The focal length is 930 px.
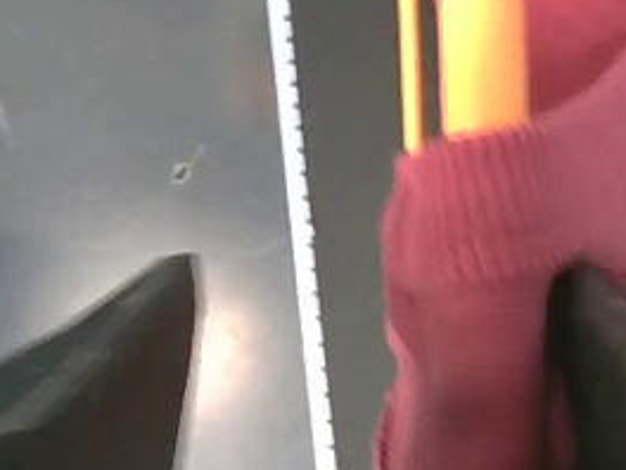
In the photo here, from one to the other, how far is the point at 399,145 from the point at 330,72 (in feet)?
0.17

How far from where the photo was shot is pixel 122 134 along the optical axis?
48.8 centimetres

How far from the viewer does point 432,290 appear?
124mm

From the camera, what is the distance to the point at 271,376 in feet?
1.42

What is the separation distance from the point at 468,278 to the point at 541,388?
0.070ft

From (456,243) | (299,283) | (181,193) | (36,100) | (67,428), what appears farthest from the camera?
(36,100)

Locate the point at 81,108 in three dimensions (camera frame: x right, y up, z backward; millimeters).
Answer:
(-124, 69, -505)

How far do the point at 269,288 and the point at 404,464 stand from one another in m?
0.30

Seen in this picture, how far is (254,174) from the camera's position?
0.45 meters

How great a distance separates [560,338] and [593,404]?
1.5 centimetres

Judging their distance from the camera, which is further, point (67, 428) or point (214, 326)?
point (214, 326)

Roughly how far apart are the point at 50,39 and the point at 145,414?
43.8 cm

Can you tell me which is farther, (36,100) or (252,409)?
(36,100)

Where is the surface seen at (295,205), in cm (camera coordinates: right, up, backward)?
(-0.8, 1.4, -43.3)

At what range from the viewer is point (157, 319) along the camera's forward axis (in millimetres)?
126

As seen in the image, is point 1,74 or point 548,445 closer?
point 548,445

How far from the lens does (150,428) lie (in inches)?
4.92

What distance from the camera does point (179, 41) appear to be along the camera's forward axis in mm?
475

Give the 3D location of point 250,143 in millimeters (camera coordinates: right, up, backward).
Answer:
(-30, 44, -448)

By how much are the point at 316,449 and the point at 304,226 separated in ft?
0.33

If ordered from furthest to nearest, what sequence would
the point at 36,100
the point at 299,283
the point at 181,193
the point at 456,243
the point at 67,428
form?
the point at 36,100 → the point at 181,193 → the point at 299,283 → the point at 456,243 → the point at 67,428

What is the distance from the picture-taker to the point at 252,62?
0.45 meters

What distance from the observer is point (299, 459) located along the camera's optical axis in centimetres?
42.2
